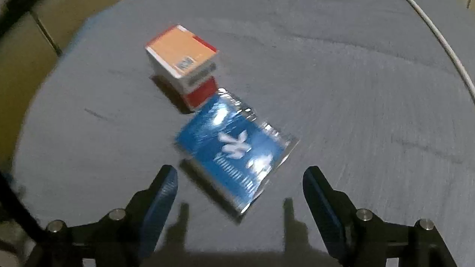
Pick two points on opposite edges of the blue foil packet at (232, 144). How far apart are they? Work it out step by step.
Real span: about 5.4 cm
Opposite edges: (207, 180), (254, 115)
Span in pixels = sqrt((254 - 207)^2 + (180 - 115)^2) = 80 px
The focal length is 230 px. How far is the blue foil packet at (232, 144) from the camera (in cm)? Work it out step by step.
Distance = focal length * real span / span in pixels = 230 * 5.4 / 80 = 15.5 cm
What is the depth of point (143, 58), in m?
0.297
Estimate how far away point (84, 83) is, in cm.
29.8
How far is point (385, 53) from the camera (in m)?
0.221
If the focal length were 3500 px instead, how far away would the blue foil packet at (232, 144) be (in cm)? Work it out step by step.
Distance = focal length * real span / span in pixels = 3500 * 5.4 / 80 = 236.2 cm
